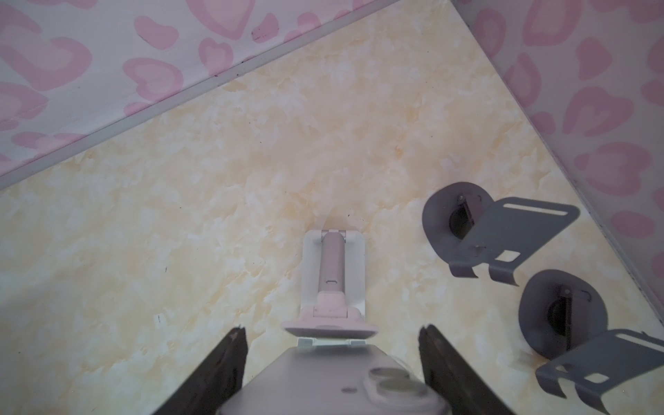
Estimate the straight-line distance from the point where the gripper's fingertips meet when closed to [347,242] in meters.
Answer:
0.142

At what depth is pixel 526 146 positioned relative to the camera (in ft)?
0.867

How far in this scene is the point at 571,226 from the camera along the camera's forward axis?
24.8cm

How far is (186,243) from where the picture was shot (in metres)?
0.259

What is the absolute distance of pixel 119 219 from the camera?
267mm

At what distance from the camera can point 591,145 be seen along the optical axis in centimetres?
27.5

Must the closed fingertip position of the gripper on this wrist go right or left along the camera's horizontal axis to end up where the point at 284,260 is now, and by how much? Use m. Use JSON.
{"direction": "left", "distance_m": 0.049}

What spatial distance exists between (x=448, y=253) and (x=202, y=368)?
9.47 inches

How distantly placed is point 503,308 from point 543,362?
0.057 m

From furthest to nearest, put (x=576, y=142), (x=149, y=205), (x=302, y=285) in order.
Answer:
(x=576, y=142) > (x=149, y=205) > (x=302, y=285)

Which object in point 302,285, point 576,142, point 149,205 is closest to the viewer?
point 302,285

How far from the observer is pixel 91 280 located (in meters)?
0.256

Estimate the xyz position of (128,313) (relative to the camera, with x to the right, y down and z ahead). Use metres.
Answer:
(-0.216, 0.105, 0.249)

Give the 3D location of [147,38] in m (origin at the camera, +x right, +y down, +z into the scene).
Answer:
(-0.193, -0.168, 0.246)

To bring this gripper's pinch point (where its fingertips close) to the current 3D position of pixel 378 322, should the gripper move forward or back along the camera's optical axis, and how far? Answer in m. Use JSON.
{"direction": "forward", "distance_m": 0.144}

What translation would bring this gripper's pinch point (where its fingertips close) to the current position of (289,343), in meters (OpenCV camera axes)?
(-0.041, 0.080, 0.144)

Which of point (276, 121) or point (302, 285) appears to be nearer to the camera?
point (302, 285)

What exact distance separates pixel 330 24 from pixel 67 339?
1.501 feet

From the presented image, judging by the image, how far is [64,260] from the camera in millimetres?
261

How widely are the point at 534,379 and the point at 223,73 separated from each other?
0.467 metres

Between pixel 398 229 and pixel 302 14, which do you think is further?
pixel 302 14

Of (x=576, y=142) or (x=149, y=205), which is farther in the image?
(x=576, y=142)

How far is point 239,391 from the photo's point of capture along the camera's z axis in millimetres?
85

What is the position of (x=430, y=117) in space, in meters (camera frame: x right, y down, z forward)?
(0.118, -0.100, 0.274)

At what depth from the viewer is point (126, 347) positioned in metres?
0.243

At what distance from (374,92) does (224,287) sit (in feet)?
0.887

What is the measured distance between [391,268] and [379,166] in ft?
0.349
